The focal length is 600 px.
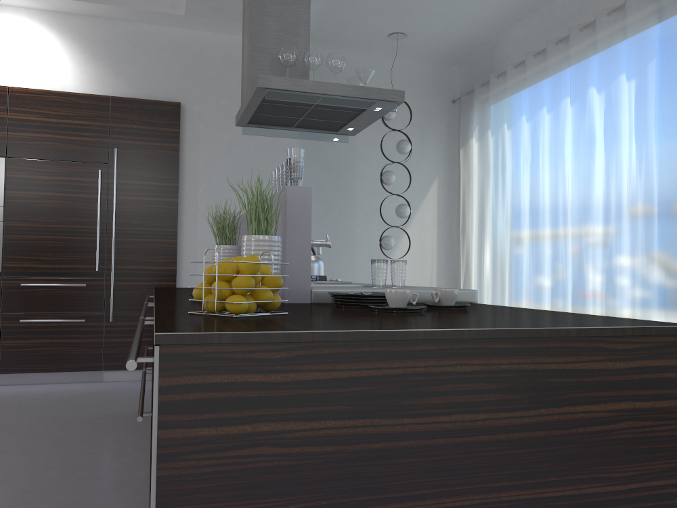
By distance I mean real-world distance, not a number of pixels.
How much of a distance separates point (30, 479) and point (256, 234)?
170 cm

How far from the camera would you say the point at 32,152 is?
506 cm

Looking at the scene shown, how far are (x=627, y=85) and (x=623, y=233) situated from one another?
1.12 metres

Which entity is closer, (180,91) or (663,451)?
(663,451)

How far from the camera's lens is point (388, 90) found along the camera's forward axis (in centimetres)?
367

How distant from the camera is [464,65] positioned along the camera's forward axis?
718cm

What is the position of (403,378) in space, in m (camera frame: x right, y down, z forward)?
(0.13, 0.26, 1.23)

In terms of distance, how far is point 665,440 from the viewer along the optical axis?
4.67ft

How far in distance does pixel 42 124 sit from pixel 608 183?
468 cm

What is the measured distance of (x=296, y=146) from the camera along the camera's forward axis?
228 inches

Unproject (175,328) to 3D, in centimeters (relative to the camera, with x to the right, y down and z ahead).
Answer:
(-32, 15, 119)

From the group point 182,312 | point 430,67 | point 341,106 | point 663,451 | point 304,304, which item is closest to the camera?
point 663,451

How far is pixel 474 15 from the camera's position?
584 cm

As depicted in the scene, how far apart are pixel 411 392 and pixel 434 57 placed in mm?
6367

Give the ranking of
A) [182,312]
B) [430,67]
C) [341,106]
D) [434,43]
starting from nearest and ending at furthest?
[182,312]
[341,106]
[434,43]
[430,67]

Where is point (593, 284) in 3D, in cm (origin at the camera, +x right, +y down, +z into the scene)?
(208, 25, 491)

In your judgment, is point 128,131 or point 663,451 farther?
point 128,131

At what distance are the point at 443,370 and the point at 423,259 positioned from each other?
5.90m

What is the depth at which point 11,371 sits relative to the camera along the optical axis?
196 inches

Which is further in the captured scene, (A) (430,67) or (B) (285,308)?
(A) (430,67)

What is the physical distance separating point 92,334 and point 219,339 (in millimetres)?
4495

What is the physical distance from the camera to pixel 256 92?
3.54 meters

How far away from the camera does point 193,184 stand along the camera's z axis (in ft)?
18.1
